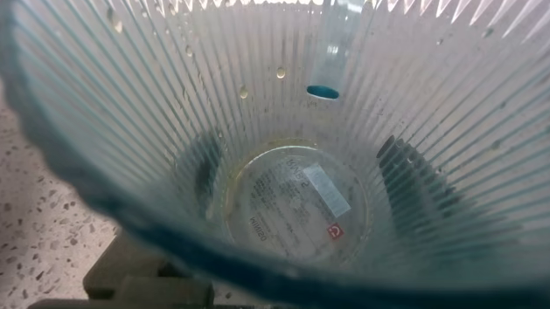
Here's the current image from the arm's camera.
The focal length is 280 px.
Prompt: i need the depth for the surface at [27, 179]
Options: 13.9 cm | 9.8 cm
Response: 13.9 cm

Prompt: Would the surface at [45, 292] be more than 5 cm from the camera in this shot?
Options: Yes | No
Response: Yes

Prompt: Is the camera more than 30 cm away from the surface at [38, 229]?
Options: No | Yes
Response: No

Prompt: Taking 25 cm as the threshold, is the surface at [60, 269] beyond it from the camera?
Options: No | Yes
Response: No

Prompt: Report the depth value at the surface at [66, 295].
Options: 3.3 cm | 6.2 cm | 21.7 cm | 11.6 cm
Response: 11.6 cm

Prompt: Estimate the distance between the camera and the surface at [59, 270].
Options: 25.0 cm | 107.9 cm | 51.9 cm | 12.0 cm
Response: 12.0 cm

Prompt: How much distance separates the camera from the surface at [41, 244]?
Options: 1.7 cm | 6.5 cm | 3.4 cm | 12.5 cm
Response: 12.5 cm

